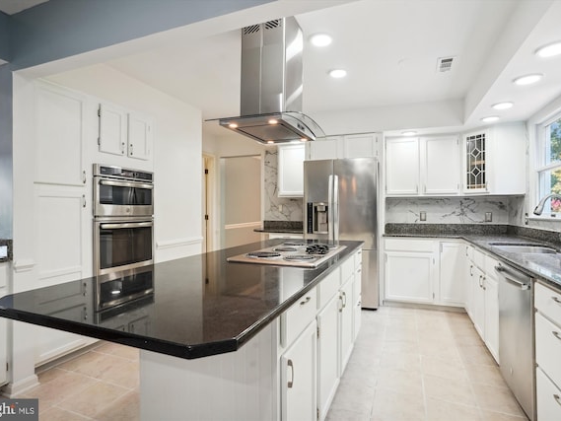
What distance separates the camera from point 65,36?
6.91 feet

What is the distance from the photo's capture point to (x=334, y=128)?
14.1 feet

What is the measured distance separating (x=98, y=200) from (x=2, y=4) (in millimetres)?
1451

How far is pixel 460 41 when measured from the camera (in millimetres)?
2469

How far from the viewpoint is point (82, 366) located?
102 inches

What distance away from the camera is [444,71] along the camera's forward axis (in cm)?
301

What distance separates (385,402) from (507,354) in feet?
2.85

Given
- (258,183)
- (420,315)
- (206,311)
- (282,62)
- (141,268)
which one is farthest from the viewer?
(258,183)

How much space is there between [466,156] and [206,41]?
3268mm

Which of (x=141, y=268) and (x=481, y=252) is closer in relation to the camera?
(x=141, y=268)

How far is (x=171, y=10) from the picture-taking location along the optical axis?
69.0 inches

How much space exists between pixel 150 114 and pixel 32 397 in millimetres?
2554

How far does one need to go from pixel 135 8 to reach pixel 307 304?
1.88 meters

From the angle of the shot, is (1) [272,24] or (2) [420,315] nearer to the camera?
(1) [272,24]

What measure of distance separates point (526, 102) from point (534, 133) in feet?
2.39

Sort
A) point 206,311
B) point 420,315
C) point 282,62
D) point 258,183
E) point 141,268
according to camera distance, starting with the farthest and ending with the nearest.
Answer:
point 258,183
point 420,315
point 282,62
point 141,268
point 206,311

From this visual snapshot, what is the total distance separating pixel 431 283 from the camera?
389 cm

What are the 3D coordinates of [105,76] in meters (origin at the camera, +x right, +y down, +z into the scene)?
(-1.54, -1.19, 2.91)

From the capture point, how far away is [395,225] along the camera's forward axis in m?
4.52

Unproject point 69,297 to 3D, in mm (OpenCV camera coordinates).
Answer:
(-755, 311, 1182)

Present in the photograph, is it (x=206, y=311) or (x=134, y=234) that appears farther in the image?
(x=134, y=234)

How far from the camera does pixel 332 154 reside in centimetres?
423

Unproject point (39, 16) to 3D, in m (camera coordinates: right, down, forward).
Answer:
(-1.60, -1.29, 2.20)
